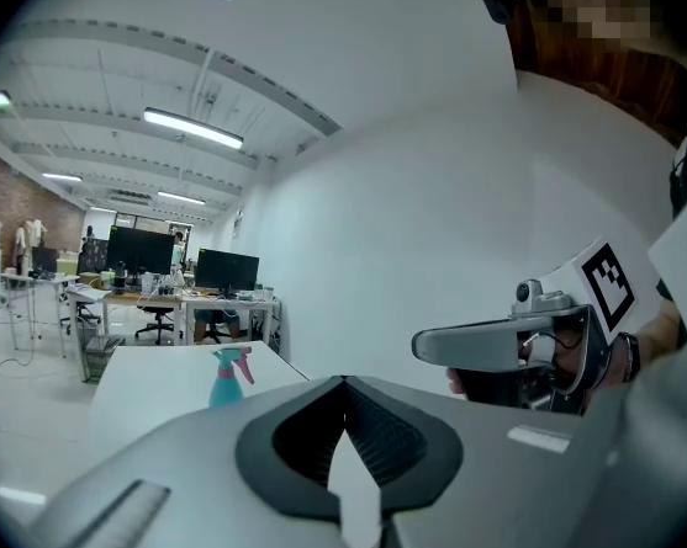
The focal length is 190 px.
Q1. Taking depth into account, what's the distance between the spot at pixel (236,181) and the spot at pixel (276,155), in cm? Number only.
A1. 168.6

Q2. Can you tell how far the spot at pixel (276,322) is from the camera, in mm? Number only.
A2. 2022

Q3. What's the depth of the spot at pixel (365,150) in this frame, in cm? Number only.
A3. 147.2

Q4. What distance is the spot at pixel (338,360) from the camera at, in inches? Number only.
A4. 54.5

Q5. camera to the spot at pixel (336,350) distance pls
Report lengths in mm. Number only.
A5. 1413

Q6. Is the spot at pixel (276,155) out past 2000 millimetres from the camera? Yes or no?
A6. yes

